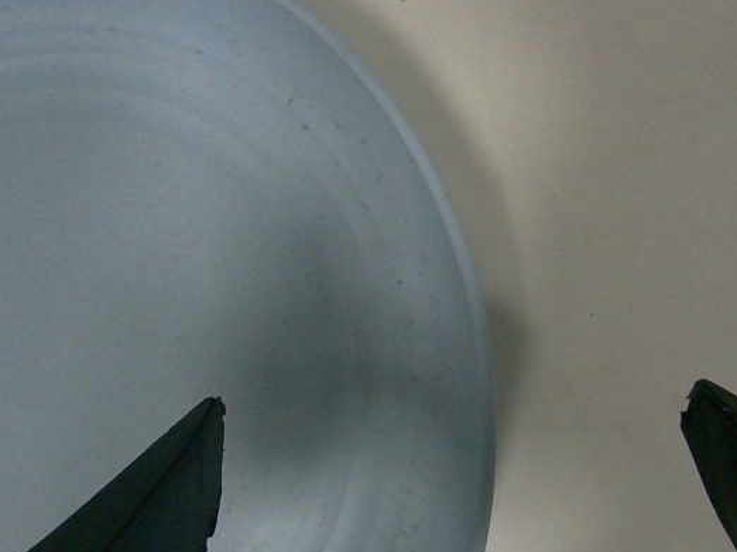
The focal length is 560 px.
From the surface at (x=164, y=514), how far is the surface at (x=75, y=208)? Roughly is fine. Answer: ~85 millimetres
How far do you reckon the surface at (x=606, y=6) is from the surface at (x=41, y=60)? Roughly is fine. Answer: Looks like 139 millimetres.
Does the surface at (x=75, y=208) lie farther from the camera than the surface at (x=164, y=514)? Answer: yep
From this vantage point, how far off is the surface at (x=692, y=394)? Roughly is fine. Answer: Approximately 96 millimetres.
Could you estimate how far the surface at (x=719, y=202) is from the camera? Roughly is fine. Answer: It's roughly 123 millimetres from the lens.
